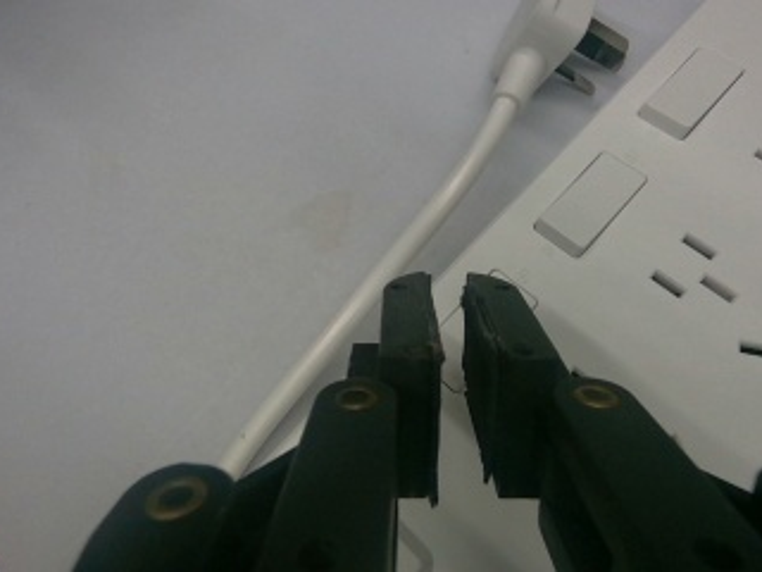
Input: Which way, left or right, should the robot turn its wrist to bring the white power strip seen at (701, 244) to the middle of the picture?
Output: Right.
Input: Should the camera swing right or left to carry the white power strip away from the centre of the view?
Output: Left.
